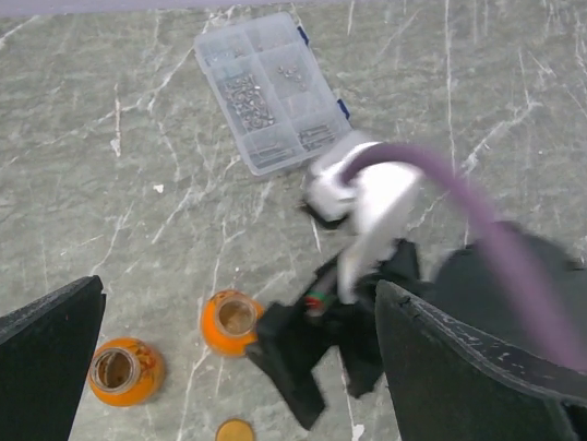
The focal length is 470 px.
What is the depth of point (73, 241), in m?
0.540
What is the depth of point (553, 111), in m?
0.663
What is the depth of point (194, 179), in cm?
57.8
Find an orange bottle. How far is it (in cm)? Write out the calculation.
Location: (128, 365)
Opposite edges: (119, 405), (135, 339)
Size in pixels = √((135 - 119)² + (405 - 339)²) = 68 px
Actual size ≈ 5.8 cm
Depth = focal length · actual size / size in pixels = 470 · 5.8 / 68 = 40.1 cm
